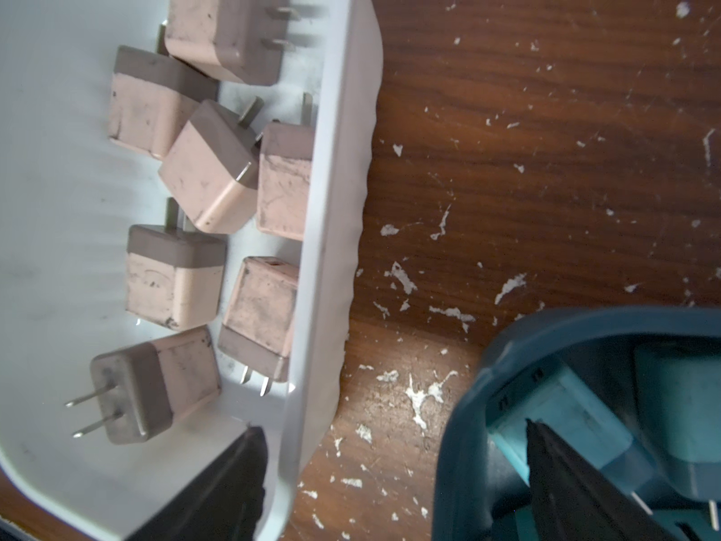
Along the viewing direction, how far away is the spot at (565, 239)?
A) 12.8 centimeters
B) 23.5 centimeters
A
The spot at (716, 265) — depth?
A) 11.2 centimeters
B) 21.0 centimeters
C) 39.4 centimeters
A
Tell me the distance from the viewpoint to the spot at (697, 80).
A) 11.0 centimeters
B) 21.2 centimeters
A
